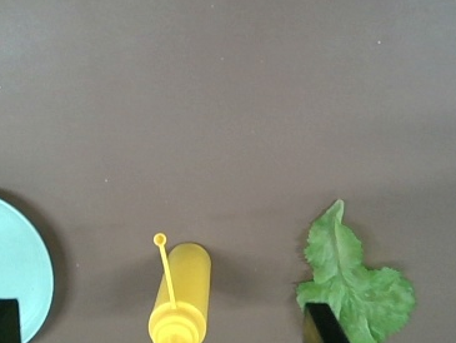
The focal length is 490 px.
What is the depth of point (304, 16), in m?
0.486
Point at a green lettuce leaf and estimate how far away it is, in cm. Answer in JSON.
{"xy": [371, 301], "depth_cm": 51.5}
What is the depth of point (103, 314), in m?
0.545
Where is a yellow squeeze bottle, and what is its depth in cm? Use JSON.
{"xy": [176, 326], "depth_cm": 38.2}
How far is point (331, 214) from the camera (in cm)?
50.9
